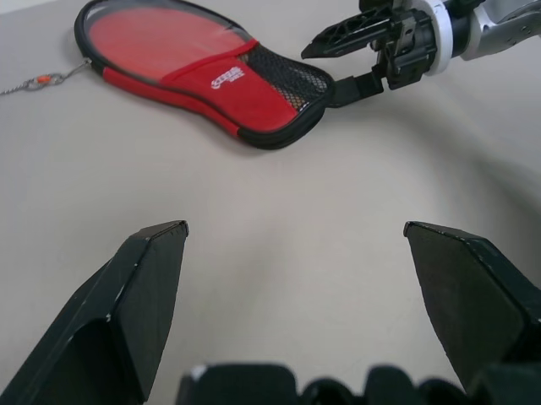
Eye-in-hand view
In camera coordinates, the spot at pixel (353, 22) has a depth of 24.1 centimeters.
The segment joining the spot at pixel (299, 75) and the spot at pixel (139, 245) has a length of 26.5 centimeters.
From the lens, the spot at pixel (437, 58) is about 25.8 centimeters away.
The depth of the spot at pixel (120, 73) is 27.2 centimeters.
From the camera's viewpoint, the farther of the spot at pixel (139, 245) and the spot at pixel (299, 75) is the spot at pixel (299, 75).
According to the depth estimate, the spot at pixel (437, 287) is 8.5 centimeters from the camera.
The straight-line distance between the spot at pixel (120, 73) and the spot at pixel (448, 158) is 29.2 centimeters.
